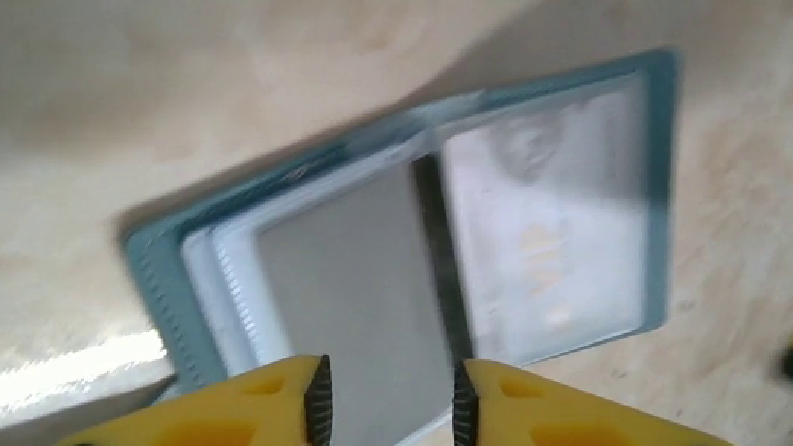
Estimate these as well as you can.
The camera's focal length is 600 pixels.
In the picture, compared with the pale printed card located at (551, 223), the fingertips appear lower.
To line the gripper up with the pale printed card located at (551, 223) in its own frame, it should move 4.8 cm to the right and 2.3 cm down.
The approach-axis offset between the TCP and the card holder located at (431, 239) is 7.2 cm.
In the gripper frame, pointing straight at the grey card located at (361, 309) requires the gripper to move down.
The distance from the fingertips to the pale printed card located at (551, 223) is 10.2 cm.
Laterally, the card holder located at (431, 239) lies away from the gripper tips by 1.0 cm to the right.
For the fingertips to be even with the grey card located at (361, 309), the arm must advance 5.7 cm.
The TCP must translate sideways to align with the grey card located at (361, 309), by 0.8 cm to the left.
